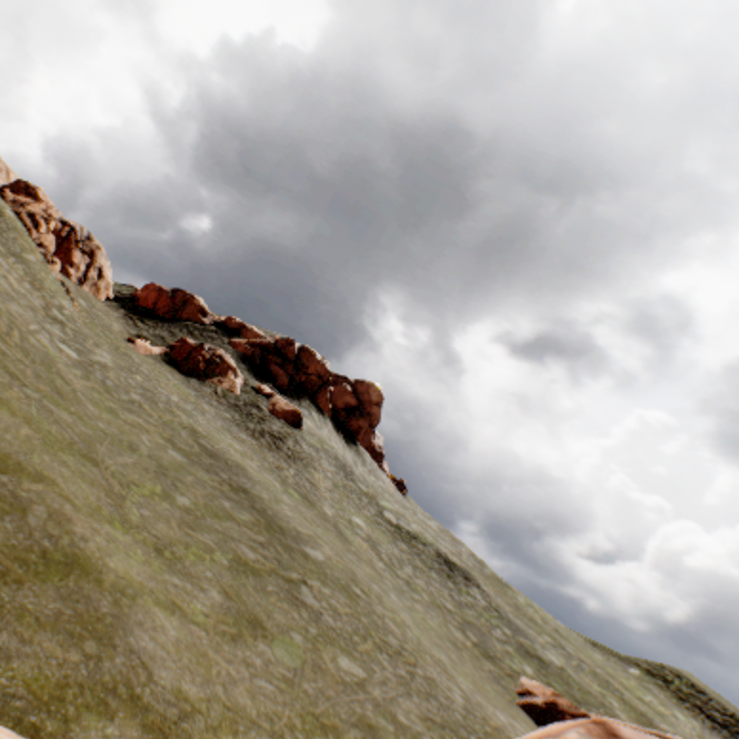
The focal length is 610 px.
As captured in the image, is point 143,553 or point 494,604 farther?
point 494,604

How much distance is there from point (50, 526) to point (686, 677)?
71213 millimetres

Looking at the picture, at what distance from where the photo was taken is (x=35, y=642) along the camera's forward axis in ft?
32.6

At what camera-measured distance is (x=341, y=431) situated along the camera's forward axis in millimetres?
61887

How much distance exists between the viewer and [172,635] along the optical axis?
43.1 ft

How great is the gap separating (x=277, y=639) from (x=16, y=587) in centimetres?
800

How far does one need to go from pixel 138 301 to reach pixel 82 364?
107ft

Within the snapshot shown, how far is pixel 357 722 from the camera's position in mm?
15766

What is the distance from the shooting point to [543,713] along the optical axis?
30375 millimetres

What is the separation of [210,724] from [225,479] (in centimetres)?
1655

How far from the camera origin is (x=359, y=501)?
43.2 meters

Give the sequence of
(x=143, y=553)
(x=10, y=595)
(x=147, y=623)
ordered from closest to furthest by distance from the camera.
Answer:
(x=10, y=595)
(x=147, y=623)
(x=143, y=553)

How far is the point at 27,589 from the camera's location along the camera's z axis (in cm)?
1092

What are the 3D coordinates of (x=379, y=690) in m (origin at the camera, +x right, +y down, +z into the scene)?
(0.13, 8.90, 18.17)

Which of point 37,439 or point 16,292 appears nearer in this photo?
point 37,439

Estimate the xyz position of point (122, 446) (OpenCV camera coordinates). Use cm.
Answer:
(-931, 285, 2222)

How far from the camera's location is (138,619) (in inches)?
488

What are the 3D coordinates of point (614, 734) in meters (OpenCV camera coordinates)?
(2.93, 4.45, 8.40)

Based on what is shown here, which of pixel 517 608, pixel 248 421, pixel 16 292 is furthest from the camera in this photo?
pixel 517 608

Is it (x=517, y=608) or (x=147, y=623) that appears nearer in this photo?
(x=147, y=623)

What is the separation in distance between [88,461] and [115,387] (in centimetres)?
1178

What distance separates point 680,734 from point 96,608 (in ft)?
160

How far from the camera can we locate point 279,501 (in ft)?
95.9
